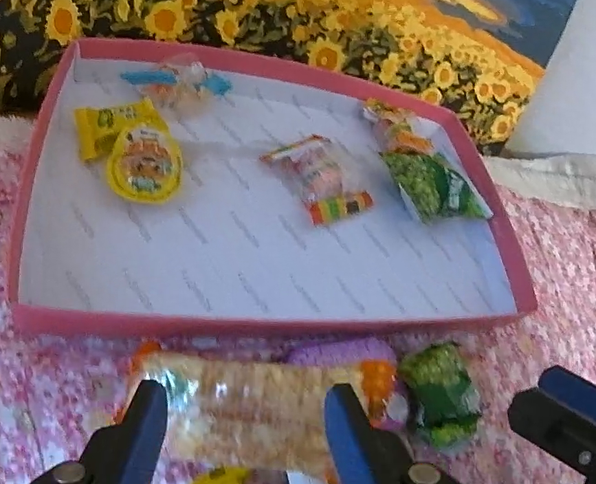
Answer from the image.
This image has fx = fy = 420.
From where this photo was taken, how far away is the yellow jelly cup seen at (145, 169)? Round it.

Roughly 18 centimetres from the viewpoint.

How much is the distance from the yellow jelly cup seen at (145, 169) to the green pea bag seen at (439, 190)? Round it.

About 17 centimetres.

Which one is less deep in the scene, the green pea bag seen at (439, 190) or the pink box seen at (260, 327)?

The pink box is nearer.

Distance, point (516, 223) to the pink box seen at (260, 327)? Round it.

About 25 centimetres apart.

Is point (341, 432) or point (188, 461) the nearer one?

Going with point (341, 432).

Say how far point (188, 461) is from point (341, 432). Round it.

Estimated: 7 centimetres.

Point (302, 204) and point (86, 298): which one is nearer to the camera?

Closer: point (86, 298)

